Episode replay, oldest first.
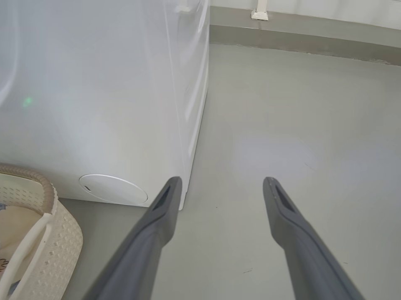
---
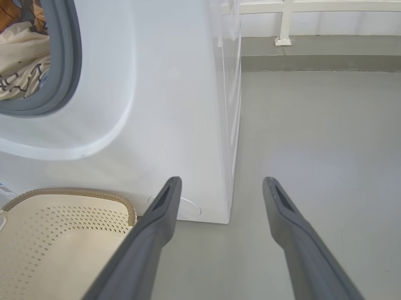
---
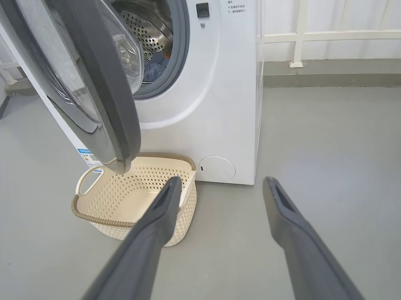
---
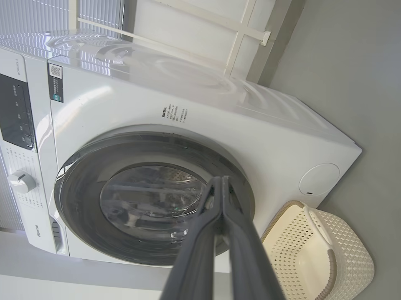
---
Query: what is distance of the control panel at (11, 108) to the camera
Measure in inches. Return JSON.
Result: {"answer_in": 15.6}
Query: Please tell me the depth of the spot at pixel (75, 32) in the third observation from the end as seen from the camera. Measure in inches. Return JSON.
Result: {"answer_in": 8.0}
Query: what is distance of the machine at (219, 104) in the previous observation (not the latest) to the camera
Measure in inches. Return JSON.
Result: {"answer_in": 17.2}
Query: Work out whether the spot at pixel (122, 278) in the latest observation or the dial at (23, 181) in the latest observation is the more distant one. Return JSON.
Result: {"answer": "spot at pixel (122, 278) in the latest observation"}
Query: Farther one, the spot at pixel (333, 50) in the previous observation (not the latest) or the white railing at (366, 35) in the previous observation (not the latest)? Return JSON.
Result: {"answer": "spot at pixel (333, 50) in the previous observation (not the latest)"}
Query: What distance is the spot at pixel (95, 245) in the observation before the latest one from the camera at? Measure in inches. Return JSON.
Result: {"answer_in": 21.1}
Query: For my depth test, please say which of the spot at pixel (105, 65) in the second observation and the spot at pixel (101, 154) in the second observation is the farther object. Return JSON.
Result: {"answer": "spot at pixel (101, 154) in the second observation"}
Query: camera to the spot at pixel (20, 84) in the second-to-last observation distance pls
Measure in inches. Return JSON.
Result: {"answer_in": 59.5}
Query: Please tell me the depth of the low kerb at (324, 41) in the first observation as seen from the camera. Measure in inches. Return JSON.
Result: {"answer_in": 29.3}
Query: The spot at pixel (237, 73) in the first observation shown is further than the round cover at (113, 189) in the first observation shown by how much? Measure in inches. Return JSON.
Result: {"answer_in": 14.4}
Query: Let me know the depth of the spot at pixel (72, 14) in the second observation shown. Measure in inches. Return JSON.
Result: {"answer_in": 7.5}
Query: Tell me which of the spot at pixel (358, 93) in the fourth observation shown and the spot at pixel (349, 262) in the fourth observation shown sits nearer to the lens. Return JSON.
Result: {"answer": "spot at pixel (349, 262) in the fourth observation shown"}
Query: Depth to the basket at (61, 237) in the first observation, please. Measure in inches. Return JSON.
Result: {"answer_in": 11.0}
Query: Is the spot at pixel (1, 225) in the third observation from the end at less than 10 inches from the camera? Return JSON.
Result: {"answer": false}
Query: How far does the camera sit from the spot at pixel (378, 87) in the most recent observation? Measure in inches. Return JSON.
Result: {"answer_in": 17.6}
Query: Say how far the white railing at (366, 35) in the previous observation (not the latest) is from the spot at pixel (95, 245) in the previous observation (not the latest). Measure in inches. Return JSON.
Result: {"answer_in": 54.3}
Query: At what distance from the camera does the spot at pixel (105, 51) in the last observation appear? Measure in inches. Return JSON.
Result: {"answer_in": 20.0}
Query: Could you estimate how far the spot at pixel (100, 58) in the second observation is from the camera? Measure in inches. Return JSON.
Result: {"answer_in": 8.5}
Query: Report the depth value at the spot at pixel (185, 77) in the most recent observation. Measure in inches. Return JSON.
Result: {"answer_in": 20.4}
